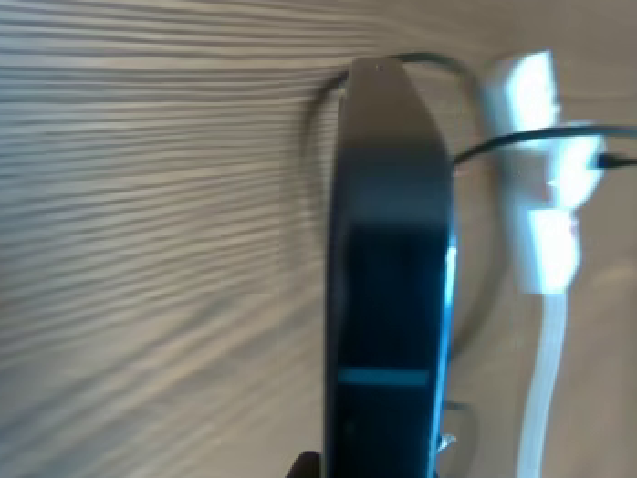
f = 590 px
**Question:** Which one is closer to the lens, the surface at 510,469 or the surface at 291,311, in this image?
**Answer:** the surface at 291,311

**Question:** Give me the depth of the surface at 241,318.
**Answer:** 0.267 metres

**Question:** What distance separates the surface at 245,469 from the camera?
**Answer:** 0.277 metres

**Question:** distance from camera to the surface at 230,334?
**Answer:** 0.263 metres

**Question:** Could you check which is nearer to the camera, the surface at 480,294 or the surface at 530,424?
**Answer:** the surface at 480,294

